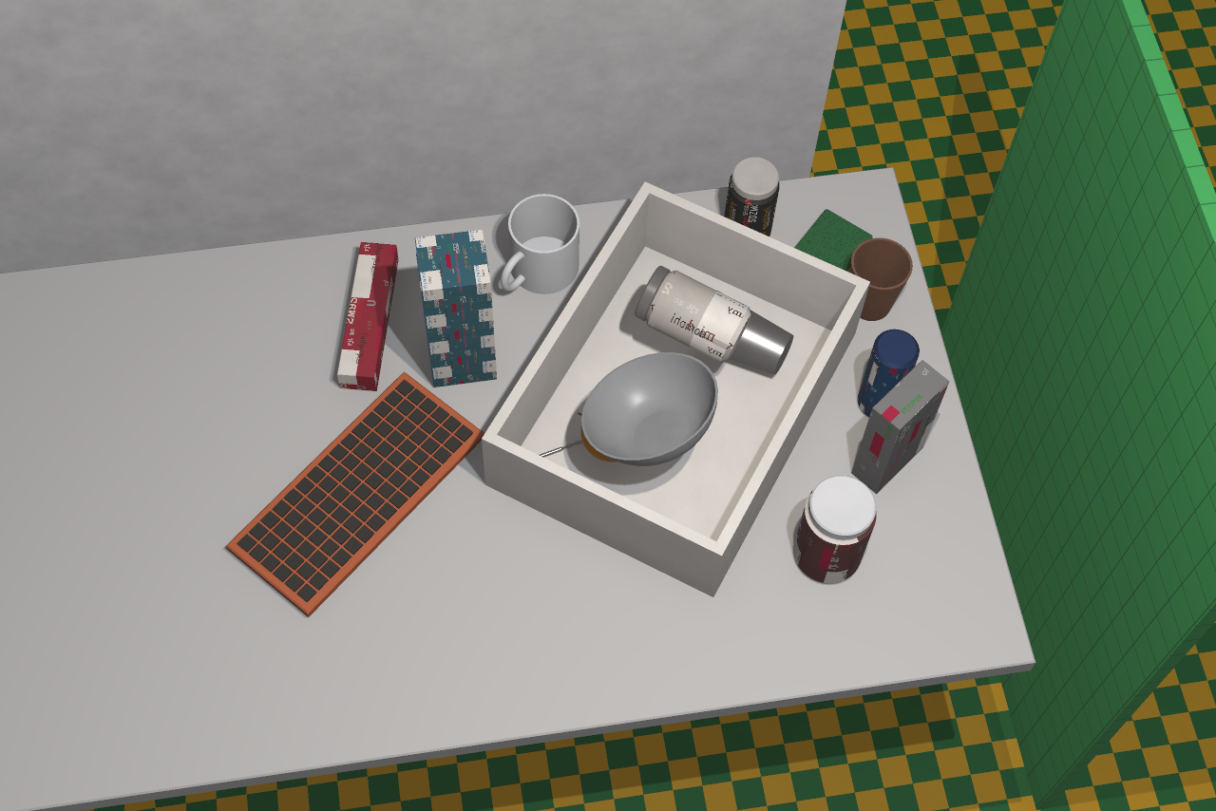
The jar @ 753,194 appears at a camera distance of 2.16 m.
The camera depth at the box @ 368,316 is 2.16 m.
The camera's distance to the keyboard @ 355,493 comes out to 2.07 m.
